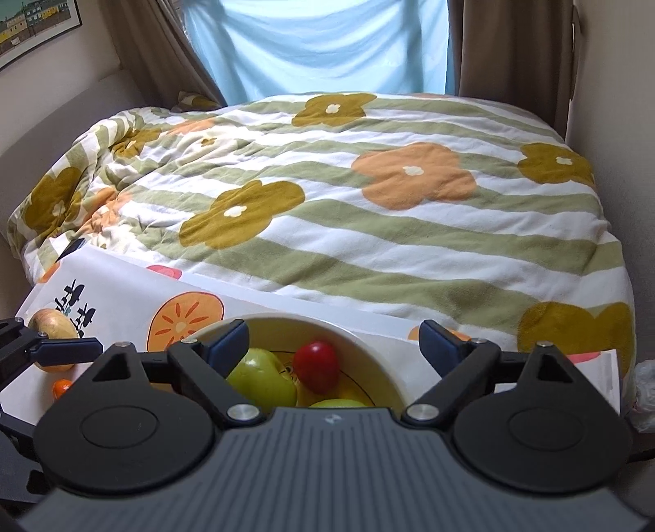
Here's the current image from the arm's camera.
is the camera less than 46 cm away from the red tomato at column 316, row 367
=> Yes.
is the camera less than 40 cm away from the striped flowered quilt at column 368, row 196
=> No.
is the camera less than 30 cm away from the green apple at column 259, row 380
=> Yes.
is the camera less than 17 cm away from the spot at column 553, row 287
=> No.
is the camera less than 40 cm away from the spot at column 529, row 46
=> No.
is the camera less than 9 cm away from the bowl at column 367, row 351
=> No.
